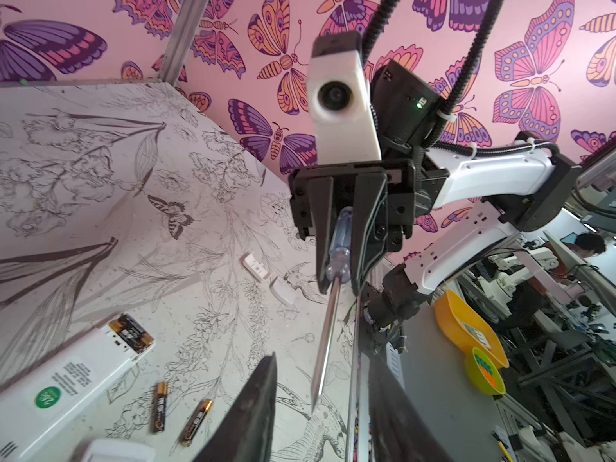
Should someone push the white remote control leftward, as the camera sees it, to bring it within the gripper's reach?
no
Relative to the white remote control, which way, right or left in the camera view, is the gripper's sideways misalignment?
right
